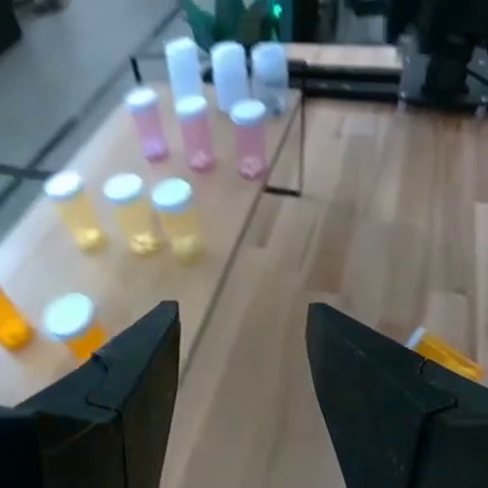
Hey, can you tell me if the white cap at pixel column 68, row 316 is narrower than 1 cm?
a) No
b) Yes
a

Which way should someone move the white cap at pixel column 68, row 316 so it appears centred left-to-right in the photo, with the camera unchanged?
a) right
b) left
a

